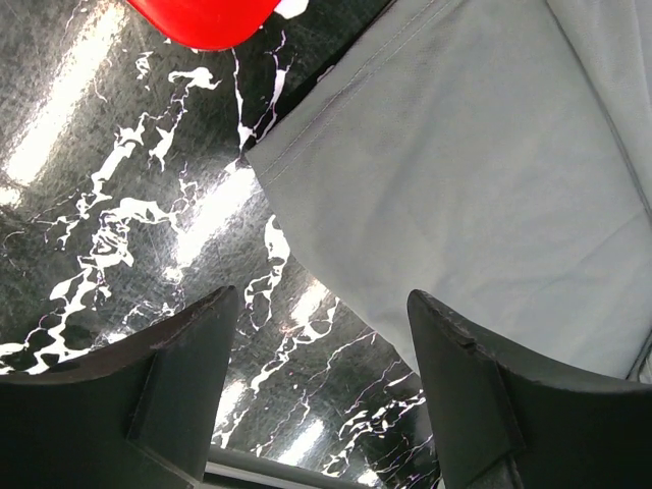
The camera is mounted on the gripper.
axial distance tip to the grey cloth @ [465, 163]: 12.9 centimetres
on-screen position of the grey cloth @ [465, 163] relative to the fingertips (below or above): Above
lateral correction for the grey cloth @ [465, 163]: Right by 9.1 centimetres
